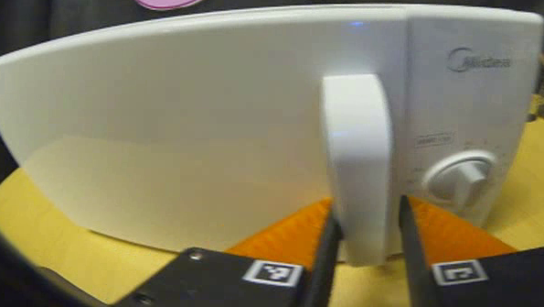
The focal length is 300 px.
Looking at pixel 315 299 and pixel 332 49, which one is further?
pixel 332 49

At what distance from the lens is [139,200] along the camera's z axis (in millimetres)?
185

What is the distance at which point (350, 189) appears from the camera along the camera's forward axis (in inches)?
4.30

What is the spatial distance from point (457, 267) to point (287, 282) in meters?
0.049

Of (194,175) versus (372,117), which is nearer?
(372,117)

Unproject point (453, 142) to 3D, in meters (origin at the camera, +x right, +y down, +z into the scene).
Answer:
(0.086, -0.003, 0.121)

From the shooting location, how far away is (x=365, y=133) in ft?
0.310

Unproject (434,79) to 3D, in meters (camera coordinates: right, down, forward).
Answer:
(0.066, -0.033, 0.101)

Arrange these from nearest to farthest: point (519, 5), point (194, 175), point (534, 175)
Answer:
point (194, 175)
point (534, 175)
point (519, 5)

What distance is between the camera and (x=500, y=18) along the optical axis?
0.261ft

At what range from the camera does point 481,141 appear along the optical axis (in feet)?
0.390

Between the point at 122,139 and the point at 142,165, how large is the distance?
0.020m

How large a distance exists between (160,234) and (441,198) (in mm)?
197

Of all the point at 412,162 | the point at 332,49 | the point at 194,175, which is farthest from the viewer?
the point at 194,175

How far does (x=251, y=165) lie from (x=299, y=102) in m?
0.045

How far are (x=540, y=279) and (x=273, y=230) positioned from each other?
0.099 meters

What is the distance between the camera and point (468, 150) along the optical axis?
0.403ft

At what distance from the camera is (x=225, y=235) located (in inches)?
7.33

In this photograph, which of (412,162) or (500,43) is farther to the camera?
(412,162)

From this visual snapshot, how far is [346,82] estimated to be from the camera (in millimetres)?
104

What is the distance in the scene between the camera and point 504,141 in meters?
0.117

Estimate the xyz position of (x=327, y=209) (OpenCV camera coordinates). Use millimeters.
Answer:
(25, 30, 135)

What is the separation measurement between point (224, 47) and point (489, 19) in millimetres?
110
